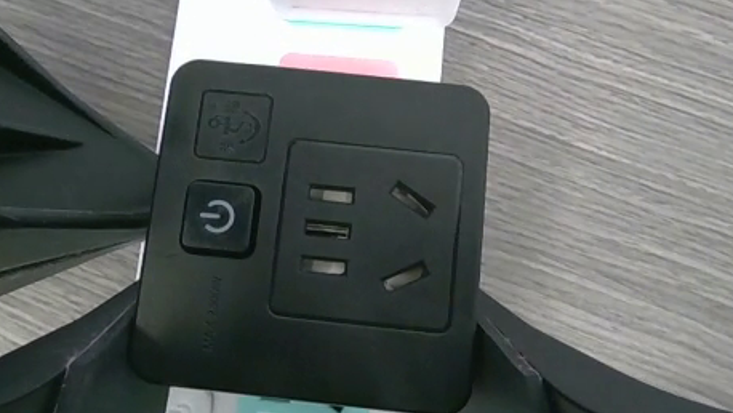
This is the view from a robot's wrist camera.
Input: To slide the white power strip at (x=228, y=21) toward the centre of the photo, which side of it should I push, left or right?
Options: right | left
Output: left
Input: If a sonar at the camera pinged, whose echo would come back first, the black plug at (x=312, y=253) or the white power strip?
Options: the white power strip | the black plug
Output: the black plug
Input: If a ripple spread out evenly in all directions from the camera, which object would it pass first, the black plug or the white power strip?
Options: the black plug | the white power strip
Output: the black plug
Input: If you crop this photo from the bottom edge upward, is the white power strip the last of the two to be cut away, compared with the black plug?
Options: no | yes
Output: yes
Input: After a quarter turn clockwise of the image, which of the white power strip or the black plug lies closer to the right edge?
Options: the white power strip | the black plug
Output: the white power strip
